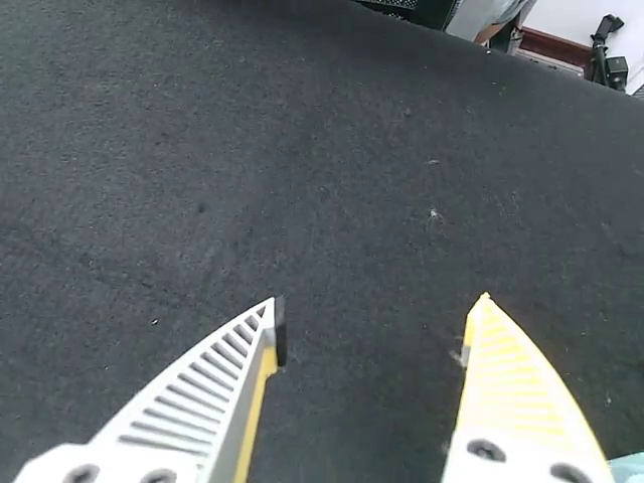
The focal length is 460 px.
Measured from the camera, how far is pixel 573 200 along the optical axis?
0.327 m

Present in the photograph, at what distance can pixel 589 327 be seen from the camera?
0.917ft

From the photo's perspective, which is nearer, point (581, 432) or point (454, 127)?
point (581, 432)

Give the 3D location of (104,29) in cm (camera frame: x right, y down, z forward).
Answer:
(-15.4, -15.3, 34.1)

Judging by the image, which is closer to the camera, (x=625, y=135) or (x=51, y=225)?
(x=51, y=225)

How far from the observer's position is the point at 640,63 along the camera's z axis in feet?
4.525

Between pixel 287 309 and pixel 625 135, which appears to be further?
pixel 625 135

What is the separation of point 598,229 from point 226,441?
320mm

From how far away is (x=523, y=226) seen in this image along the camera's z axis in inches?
12.18

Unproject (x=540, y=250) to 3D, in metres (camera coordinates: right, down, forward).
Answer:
(0.151, 0.009, 0.302)

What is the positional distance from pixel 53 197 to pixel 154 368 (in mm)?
121

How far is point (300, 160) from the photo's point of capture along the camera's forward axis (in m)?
0.309

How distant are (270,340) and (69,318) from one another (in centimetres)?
16.8

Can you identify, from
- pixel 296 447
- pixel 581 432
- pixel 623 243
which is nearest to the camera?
pixel 581 432

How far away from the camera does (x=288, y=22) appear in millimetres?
375

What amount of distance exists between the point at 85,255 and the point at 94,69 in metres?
0.145

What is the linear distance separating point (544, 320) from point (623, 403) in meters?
0.059

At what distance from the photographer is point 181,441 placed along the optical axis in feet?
0.260

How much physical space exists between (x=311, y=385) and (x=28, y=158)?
0.712 feet

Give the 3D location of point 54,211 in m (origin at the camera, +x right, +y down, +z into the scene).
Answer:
(-0.148, -0.014, 0.265)

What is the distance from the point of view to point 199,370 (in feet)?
0.323

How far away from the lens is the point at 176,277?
25.6 cm

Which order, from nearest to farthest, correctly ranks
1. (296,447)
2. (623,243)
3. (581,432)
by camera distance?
(581,432)
(296,447)
(623,243)
